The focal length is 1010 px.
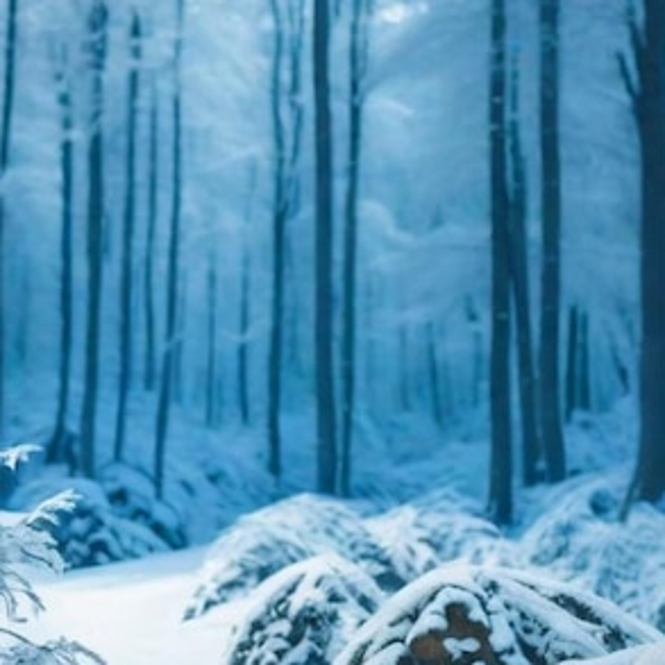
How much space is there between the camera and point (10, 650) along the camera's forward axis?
11.7ft

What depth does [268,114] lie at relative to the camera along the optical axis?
30167 millimetres

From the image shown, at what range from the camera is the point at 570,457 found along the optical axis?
26.0m

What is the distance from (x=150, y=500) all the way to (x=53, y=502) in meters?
15.3

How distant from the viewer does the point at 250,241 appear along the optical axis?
120ft

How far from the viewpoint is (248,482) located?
25978 millimetres

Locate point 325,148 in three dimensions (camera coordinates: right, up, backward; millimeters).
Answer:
(-149, 2881, -16368)

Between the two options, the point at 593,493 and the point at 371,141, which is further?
the point at 371,141

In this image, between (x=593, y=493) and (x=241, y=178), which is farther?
(x=241, y=178)

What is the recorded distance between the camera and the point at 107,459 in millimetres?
23015

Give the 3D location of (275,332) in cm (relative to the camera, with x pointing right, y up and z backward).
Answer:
(-127, -2, -2224)

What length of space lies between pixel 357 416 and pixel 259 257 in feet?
22.7

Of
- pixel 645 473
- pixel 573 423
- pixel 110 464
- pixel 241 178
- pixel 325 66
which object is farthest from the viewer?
pixel 241 178

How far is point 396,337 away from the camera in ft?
135

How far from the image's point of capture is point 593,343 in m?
39.0

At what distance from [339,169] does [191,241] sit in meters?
7.44

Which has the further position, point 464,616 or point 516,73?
point 516,73

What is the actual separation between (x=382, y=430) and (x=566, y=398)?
9842mm

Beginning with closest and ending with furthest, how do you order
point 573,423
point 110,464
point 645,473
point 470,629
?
1. point 470,629
2. point 645,473
3. point 110,464
4. point 573,423

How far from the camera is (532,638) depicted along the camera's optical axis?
16.4ft

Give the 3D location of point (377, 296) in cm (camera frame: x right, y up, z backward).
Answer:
(158, 126, -3751)

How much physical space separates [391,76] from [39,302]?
85.2ft

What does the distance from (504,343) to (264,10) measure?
621 inches
